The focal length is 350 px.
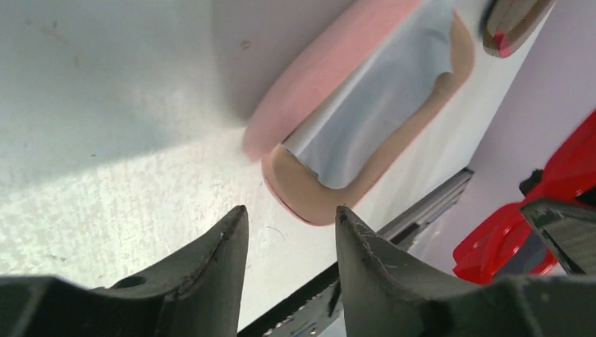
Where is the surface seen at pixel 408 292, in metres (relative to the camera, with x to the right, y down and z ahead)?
(0.019, 0.022, 0.061)

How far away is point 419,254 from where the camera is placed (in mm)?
739

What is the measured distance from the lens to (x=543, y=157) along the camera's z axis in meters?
0.59

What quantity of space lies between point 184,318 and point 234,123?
0.393ft

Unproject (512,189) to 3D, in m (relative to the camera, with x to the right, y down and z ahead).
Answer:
(0.393, 0.039, 0.645)

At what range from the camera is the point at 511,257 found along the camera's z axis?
20.9 cm

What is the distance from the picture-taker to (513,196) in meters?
0.65

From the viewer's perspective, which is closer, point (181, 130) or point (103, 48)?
point (103, 48)

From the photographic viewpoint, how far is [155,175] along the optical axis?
0.15m

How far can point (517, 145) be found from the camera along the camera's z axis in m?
0.61

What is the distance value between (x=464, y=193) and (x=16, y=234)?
736 millimetres

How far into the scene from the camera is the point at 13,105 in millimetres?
102

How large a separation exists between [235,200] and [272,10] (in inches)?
4.08

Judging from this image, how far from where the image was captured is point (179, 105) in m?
0.14

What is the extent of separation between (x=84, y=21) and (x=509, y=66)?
1.730 ft

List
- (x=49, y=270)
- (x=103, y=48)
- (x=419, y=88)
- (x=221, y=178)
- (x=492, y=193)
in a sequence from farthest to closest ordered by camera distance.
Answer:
(x=492, y=193) > (x=419, y=88) > (x=221, y=178) > (x=49, y=270) > (x=103, y=48)

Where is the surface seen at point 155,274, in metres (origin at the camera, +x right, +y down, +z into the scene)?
(-0.032, 0.024, 0.078)

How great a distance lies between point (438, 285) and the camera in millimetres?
67

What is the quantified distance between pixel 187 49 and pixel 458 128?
16.22 inches

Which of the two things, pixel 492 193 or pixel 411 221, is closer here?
pixel 411 221

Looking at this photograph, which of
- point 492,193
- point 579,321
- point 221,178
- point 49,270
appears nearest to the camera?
point 579,321

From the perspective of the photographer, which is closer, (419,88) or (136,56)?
(136,56)

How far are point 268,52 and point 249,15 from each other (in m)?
0.02
